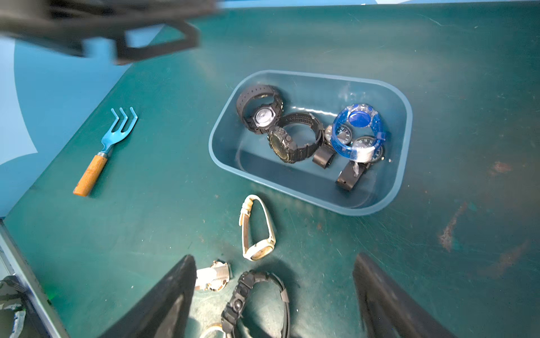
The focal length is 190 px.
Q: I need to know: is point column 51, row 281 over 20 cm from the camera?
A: Yes
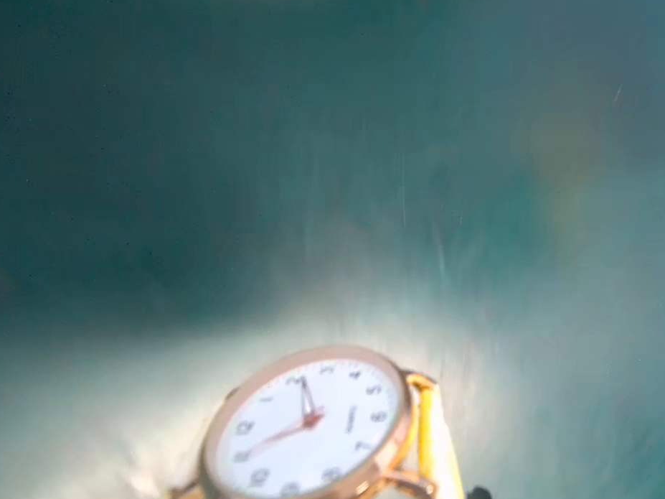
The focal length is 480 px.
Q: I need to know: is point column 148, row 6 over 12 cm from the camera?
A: Yes
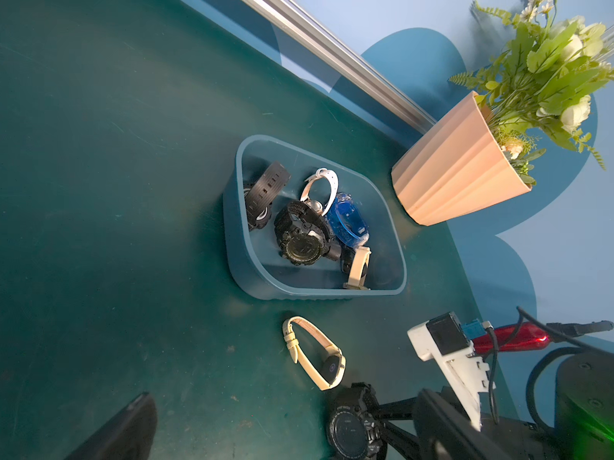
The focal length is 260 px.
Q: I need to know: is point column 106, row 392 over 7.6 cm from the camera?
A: Yes
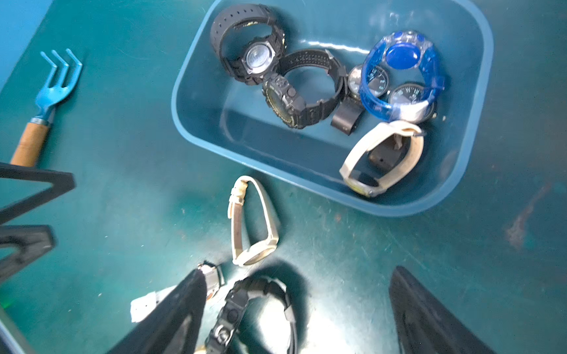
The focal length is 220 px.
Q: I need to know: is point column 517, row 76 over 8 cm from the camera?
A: Yes
